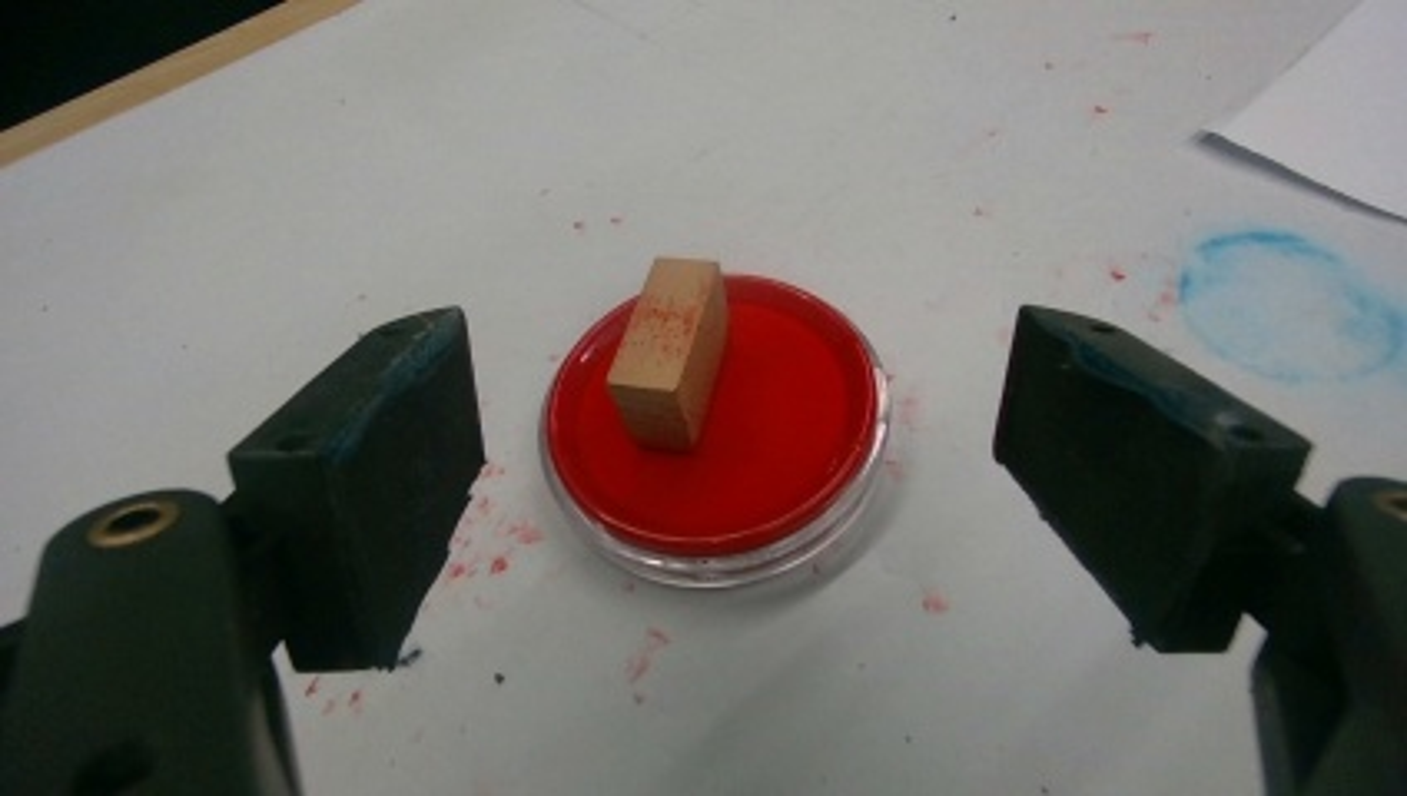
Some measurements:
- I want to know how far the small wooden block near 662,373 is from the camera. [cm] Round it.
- approximately 14 cm
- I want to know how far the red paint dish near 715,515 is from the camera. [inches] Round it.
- approximately 6 in
